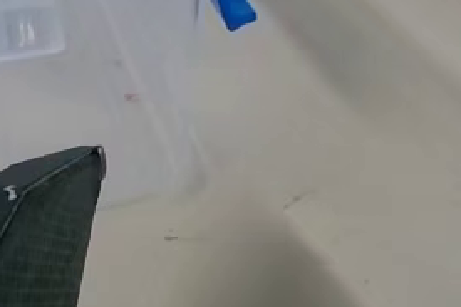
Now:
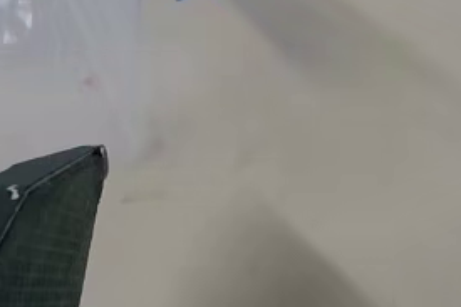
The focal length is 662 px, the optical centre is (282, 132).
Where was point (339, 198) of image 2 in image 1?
[394, 256]
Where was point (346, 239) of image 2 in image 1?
[403, 304]
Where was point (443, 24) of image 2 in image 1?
out of view
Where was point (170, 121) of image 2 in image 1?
[213, 154]
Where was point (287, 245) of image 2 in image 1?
out of view
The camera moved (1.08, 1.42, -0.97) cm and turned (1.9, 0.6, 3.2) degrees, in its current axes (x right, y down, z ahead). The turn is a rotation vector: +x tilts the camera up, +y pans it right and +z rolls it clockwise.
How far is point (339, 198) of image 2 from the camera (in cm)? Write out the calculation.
Same point in image 1: (394, 256)
Lens distortion: small
Corrected for the turn = (394, 256) rotated by (-1.9, -0.6, -3.2) degrees = (395, 272)
Disparity in y = 272 − 198 = 74 px
Pixels from centre = 272 − 132 = 140 px
Depth = (focal length × move down − pixels from centre × move ahead) / disparity = (662 × 1.42 − 140 × (-0.97)) / 74 = (940.04 − (-135.8)) / 74 = 1075.84 / 74 = 14.5 cm
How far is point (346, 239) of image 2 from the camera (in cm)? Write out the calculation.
Same point in image 1: (403, 304)
Lens distortion: small
Corrected for the turn = (403, 304) rotated by (-1.9, -0.6, -3.2) degrees = (407, 320)
Disparity in y = 320 − 239 = 81 px
Pixels from centre = 320 − 132 = 188 px
Depth = (focal length × move down − pixels from centre × move ahead) / disparity = (662 × 1.42 − 188 × (-0.97)) / 81 = (940.04 − (-182.36)) / 81 = 1122.4 / 81 = 13.9 cm
